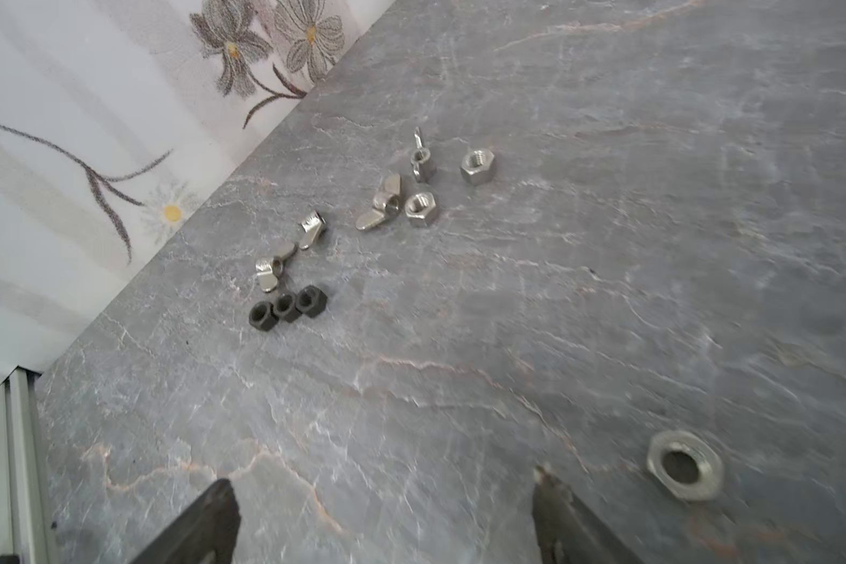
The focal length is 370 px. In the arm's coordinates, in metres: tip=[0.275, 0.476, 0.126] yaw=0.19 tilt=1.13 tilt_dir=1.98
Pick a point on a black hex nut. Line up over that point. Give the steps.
Black hex nut: pixel (285, 310)
Going straight down, the gripper lands at: (473, 531)
Error right in the image ≈ -0.121 m
Error up in the image ≈ 0.139 m
Image right, in the arm's axes = (cos(yaw), sin(yaw)) = (cos(0.19), sin(0.19)) = (0.982, 0.189)
Image up, in the arm's axes = (-sin(yaw), cos(yaw)) = (-0.189, 0.982)
Move = error right × image right + error up × image up = -0.121 × (0.982, 0.189) + 0.139 × (-0.189, 0.982) = (-0.145, 0.114) m
Target = tip + move = (0.275, 0.476) + (-0.145, 0.114) = (0.130, 0.590) m
Distance to move = √((-0.145)² + 0.114²) = 0.184 m
Lined up to begin with (within 0.02 m)? 0.184 ≥ 0.02, so no
